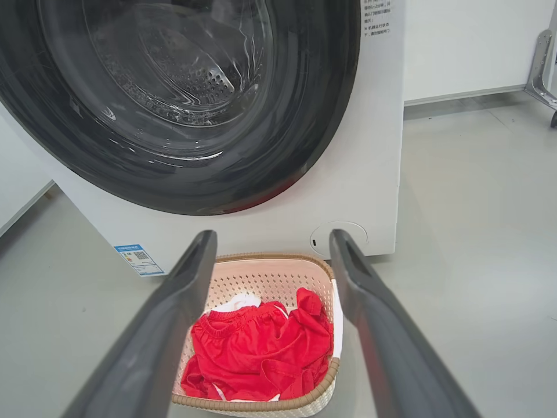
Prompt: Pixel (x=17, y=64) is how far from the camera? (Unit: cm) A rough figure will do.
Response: Roughly 39 centimeters.

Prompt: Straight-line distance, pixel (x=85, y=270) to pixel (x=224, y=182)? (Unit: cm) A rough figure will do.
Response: Approximately 71 centimeters.

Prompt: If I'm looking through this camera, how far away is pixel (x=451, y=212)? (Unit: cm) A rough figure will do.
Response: Estimated at 67 centimeters.

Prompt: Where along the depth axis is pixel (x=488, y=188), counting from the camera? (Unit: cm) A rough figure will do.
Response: 70 centimeters.

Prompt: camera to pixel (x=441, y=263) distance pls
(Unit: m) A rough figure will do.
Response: About 0.57 meters.

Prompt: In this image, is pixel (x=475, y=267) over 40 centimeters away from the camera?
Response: yep

